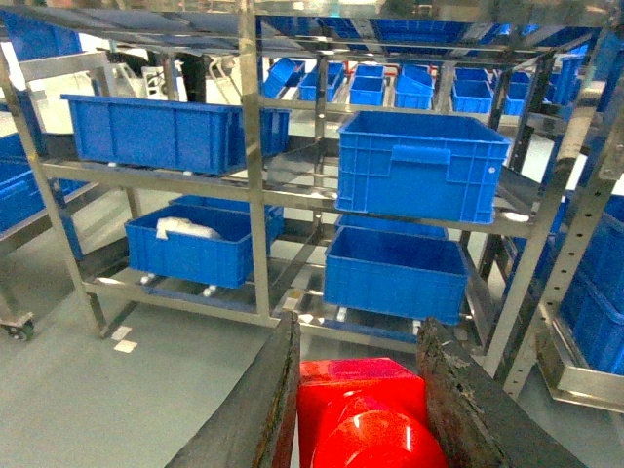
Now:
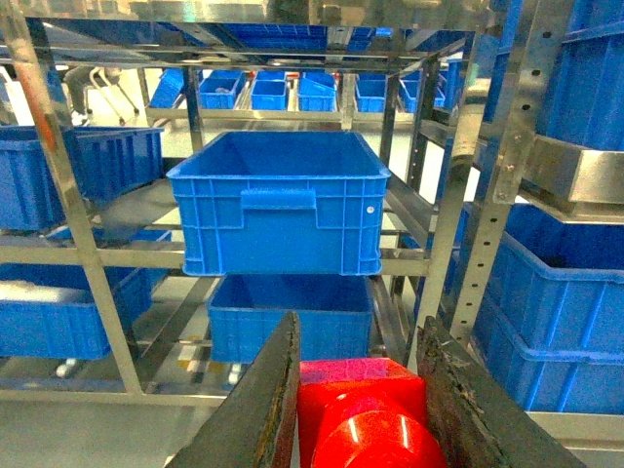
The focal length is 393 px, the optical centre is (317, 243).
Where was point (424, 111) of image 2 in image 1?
[533, 105]
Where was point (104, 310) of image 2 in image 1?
[256, 241]
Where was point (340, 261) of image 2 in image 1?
[461, 210]
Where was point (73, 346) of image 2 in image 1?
[216, 275]
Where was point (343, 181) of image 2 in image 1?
[474, 144]
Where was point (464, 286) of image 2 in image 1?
[561, 253]
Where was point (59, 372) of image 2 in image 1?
[205, 293]
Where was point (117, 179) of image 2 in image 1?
hidden
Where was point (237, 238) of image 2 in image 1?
[382, 184]
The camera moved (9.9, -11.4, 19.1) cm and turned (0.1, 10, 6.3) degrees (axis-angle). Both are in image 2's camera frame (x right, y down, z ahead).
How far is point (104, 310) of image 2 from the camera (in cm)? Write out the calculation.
Match in image 1: (256, 241)
Lens distortion: small
With the camera's turn undone = (256, 241) rotated by (-0.1, -10, -6.3) degrees = (183, 253)
Shift in x = 183 - 104 = 79 px
Pixels from centre = 183 - 317 = -134 px
Depth = (focal length * move right - pixels from centre * move ahead) / shift = (393 * 9.9 - (-134) * 19.1) / 79 = (3890.7 - (-2559.4)) / 79 = 6450.1 / 79 = 81.6 cm
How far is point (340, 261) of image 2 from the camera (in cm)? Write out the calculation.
Match in image 1: (461, 210)
Lens distortion: small
With the camera's turn undone = (461, 210) rotated by (-0.1, -10, -6.3) degrees = (383, 201)
Shift in y = 201 - 261 = -60 px
Pixels from centre = 201 - 243 = -42 px
Depth = (focal length * move down - pixels from centre * move ahead) / shift = (393 * (-11.4) - (-42) * 19.1) / (-60) = (-4480.2 - (-802.2)) / (-60) = -3678 / (-60) = 61.3 cm
